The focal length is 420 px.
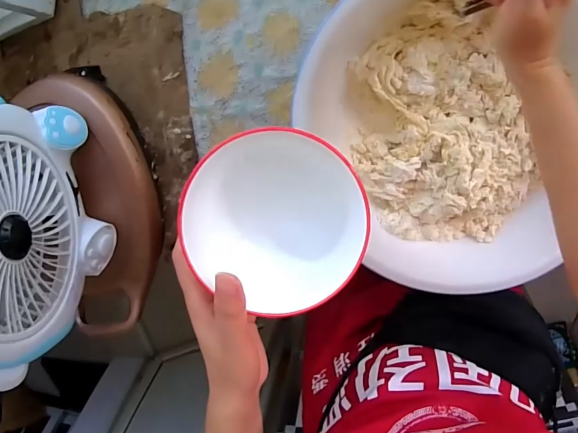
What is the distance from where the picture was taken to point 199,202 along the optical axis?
301 millimetres

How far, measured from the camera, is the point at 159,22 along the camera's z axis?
462mm

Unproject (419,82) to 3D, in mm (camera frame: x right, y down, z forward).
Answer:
(130, -140, 403)

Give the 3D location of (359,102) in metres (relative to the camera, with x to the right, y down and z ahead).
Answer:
(0.075, -0.127, 0.449)

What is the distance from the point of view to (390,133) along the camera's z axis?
455 mm

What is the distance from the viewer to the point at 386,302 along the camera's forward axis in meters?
0.571

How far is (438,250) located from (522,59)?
0.259m

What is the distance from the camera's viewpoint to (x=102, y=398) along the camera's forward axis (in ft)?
4.807

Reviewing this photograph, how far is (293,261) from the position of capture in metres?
0.307

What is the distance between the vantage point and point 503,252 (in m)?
0.431

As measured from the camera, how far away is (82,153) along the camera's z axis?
44.3cm

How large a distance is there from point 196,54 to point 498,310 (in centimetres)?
47.4

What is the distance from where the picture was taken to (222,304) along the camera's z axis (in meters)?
0.255

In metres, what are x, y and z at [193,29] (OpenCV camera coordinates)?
(-0.126, -0.223, 0.467)
